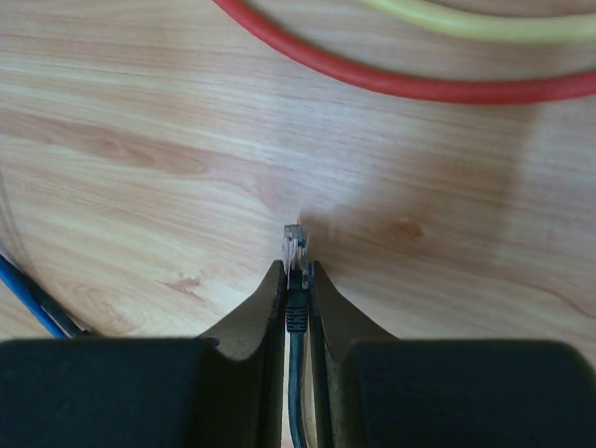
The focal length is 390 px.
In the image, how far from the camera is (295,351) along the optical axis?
0.16 metres

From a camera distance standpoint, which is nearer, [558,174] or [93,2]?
[558,174]

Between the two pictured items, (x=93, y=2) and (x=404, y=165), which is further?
(x=93, y=2)

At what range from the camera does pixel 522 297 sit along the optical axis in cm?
12.1

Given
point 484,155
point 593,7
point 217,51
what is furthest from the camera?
point 217,51

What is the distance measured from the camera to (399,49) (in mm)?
110

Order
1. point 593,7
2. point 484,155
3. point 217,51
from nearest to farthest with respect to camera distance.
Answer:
1. point 593,7
2. point 484,155
3. point 217,51

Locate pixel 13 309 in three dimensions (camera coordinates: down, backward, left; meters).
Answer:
(0.061, -0.272, 0.202)

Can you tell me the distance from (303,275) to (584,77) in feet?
0.32

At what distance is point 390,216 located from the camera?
0.13 m

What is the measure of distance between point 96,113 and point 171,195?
50 millimetres

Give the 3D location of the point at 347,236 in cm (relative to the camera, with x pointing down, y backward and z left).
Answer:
(0.5, -14.0, -1.8)

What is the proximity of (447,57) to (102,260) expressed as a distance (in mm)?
190

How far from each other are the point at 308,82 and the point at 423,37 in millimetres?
37

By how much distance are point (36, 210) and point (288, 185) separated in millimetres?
161

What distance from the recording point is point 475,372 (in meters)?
0.03

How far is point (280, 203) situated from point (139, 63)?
0.08 metres

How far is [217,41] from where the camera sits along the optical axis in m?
0.13

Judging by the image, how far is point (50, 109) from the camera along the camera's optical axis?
0.594 feet

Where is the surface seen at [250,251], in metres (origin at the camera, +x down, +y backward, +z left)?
(0.012, -0.161, 0.020)

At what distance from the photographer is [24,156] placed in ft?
0.67

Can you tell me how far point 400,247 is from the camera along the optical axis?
13.3 cm
